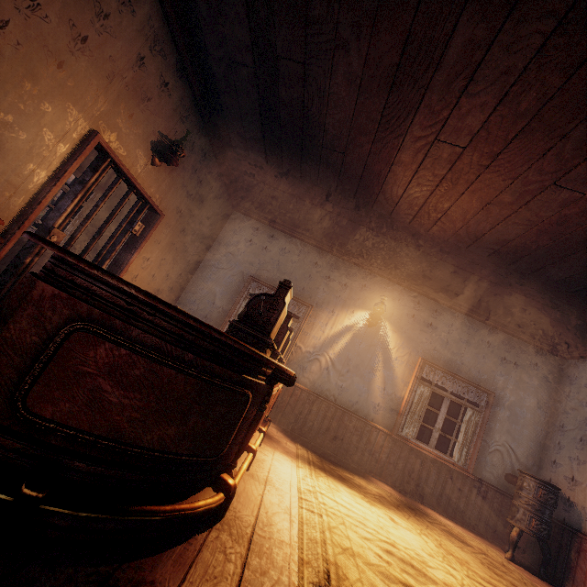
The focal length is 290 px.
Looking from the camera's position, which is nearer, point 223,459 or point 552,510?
point 223,459

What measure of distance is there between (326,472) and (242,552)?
2678 mm

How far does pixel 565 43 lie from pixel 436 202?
2.04 meters

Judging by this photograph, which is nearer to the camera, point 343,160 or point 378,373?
point 343,160

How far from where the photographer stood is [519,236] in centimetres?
397

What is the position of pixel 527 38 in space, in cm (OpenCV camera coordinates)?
(177, -193, 222)

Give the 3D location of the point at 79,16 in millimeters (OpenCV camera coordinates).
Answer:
(-1854, -2394, 2541)

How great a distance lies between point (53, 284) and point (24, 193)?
89.2 inches

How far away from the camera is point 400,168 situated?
3877mm

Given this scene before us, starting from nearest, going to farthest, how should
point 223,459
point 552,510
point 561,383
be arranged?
point 223,459 < point 552,510 < point 561,383

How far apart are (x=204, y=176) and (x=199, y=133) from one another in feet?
2.55

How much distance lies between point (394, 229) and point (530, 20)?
312 cm

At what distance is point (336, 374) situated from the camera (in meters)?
6.01

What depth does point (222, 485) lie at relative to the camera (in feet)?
6.01

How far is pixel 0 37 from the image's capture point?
7.07 feet

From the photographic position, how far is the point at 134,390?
4.30ft

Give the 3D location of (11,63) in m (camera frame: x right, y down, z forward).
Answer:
(-2.18, -1.78, 2.27)

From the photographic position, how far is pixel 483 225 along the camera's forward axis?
409 centimetres

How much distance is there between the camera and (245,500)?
2.19 metres

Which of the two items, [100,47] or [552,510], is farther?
[552,510]

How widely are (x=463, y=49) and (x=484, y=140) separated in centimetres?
93

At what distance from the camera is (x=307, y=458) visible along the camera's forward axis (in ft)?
14.0

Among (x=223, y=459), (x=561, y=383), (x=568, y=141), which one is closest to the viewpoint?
(x=223, y=459)
